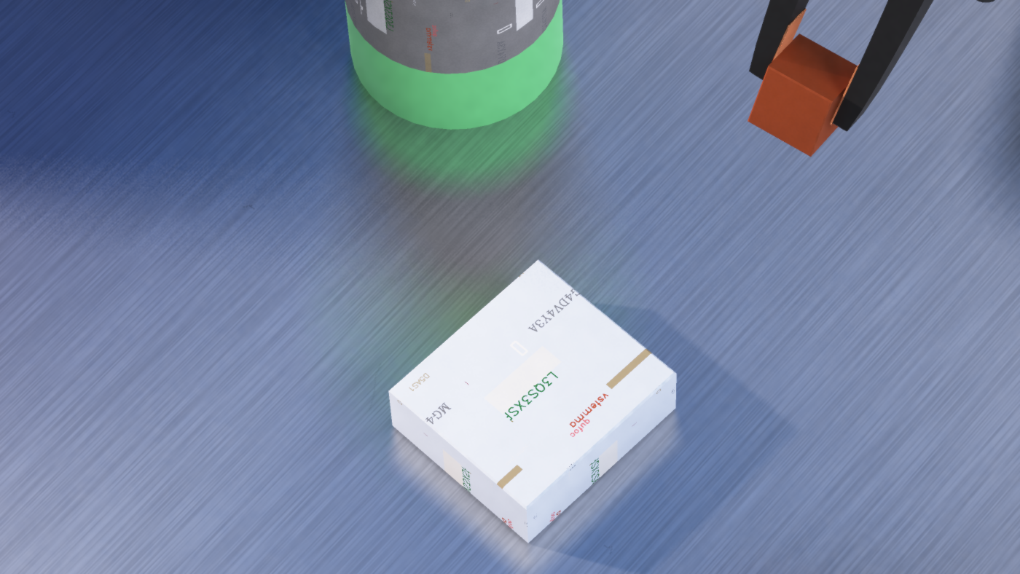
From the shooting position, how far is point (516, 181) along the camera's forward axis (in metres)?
1.49

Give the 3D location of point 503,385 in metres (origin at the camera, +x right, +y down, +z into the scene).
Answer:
(-0.003, 0.038, 1.409)

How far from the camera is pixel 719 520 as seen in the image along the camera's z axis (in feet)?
4.62

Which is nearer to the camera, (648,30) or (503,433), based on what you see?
(503,433)

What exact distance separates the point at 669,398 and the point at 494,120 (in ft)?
0.50

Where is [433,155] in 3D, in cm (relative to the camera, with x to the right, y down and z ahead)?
(-3.1, -5.3, 149.8)

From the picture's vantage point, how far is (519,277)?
1433 mm

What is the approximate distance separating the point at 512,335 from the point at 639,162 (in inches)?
4.46

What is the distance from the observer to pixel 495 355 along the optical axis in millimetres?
1416

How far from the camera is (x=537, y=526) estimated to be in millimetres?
1401

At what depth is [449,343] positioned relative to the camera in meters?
1.42

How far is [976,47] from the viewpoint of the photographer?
151.8 cm

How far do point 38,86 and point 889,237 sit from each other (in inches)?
13.93

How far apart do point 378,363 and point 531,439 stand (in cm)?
8.4

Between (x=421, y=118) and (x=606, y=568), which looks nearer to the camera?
(x=606, y=568)

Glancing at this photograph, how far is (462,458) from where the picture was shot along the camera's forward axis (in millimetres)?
1398
